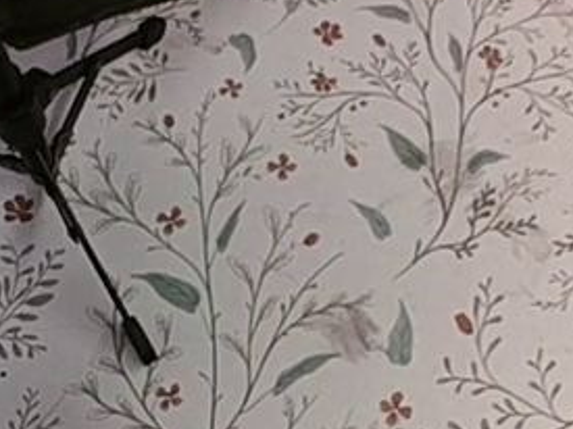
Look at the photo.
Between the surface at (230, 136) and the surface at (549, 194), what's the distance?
A string stretched from the surface at (230, 136) to the surface at (549, 194) would measure 0.172 metres.
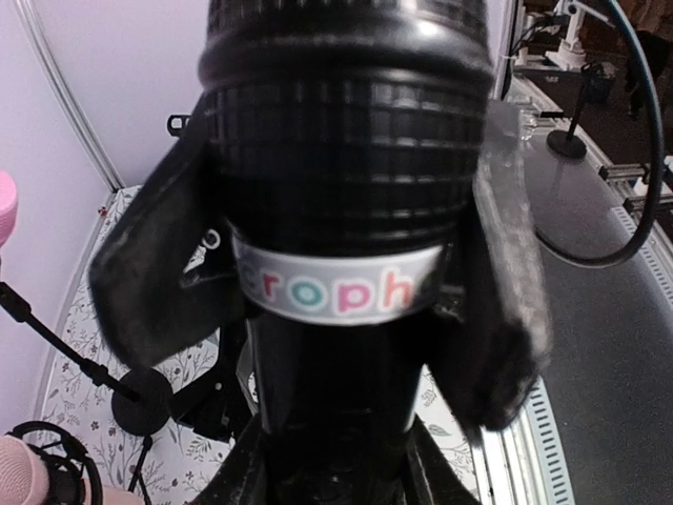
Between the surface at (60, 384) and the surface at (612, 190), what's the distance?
A string stretched from the surface at (60, 384) to the surface at (612, 190) would measure 1.216 metres.
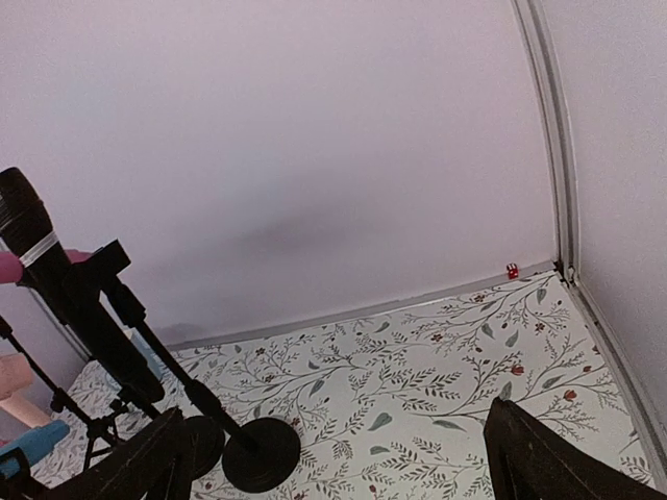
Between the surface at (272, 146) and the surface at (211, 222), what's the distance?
A string stretched from the surface at (272, 146) to the surface at (211, 222) would measure 0.172 metres.
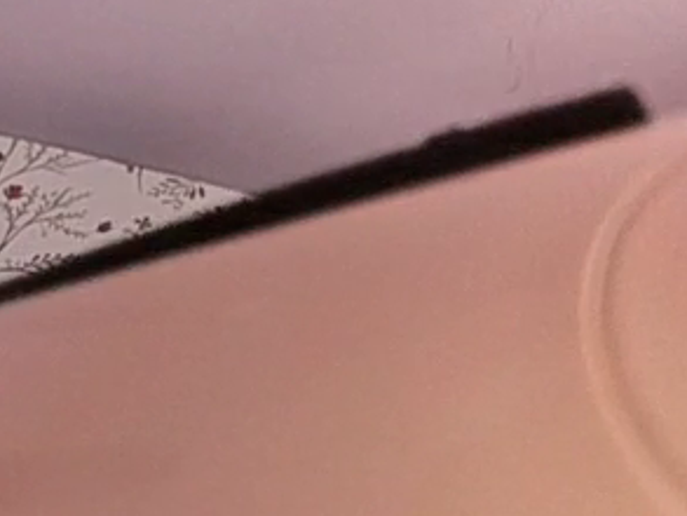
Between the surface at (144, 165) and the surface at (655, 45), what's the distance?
A string stretched from the surface at (144, 165) to the surface at (655, 45) would measure 0.405 metres.
